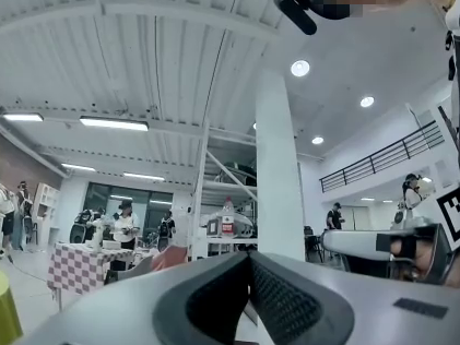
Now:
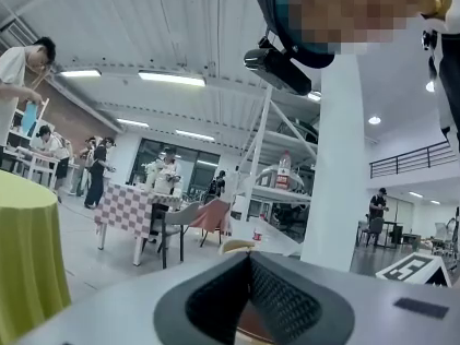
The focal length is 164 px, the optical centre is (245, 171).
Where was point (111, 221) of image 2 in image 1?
[65, 285]
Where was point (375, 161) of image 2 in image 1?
[324, 176]
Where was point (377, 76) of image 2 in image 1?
[314, 102]
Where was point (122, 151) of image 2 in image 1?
[70, 197]
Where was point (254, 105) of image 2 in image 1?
[199, 144]
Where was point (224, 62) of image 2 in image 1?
[165, 106]
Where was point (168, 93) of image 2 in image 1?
[113, 136]
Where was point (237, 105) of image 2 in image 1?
[184, 144]
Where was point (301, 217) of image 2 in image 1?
hidden
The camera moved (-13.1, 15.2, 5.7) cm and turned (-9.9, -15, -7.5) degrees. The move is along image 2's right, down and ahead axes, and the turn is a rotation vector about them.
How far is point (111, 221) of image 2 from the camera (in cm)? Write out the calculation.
In image 1: (65, 285)
Lens distortion: too large to triangulate
Estimated depth ≈ 144.5 cm
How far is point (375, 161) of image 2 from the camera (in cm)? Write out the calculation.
In image 1: (324, 176)
Lens distortion: too large to triangulate
Estimated depth ≈ 668.3 cm
